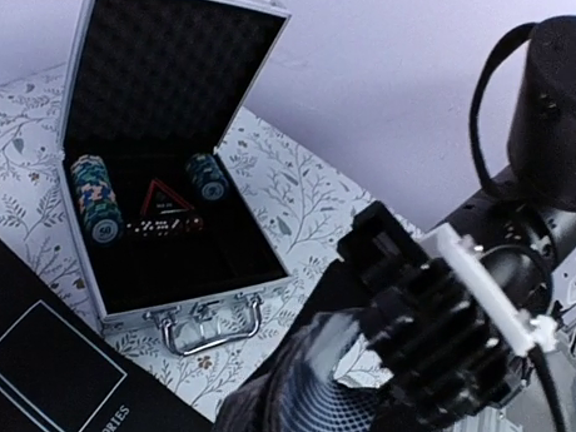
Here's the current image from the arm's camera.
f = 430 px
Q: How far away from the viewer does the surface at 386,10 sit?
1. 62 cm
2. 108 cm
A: 1. 62 cm
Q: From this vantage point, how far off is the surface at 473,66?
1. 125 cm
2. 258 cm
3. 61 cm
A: 3. 61 cm
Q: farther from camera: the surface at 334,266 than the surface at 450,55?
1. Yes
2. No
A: 2. No
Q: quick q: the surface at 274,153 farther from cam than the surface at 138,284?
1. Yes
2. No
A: 1. Yes
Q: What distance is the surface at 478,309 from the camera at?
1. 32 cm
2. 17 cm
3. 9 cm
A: 3. 9 cm
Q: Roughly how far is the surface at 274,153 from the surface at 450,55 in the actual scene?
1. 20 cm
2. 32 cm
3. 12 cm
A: 2. 32 cm
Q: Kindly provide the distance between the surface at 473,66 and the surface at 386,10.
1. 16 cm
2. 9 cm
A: 1. 16 cm
